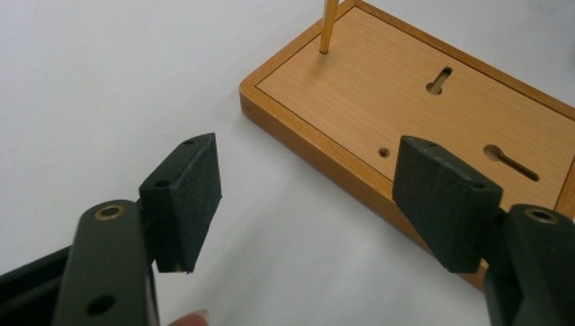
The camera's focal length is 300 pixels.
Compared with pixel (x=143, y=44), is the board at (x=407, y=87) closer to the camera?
Yes

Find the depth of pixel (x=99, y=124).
Around 174 mm

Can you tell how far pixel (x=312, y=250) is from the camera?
Around 145 mm

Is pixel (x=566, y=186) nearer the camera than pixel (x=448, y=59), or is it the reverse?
Pixel (x=566, y=186)

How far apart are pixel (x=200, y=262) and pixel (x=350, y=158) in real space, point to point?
Around 88 mm

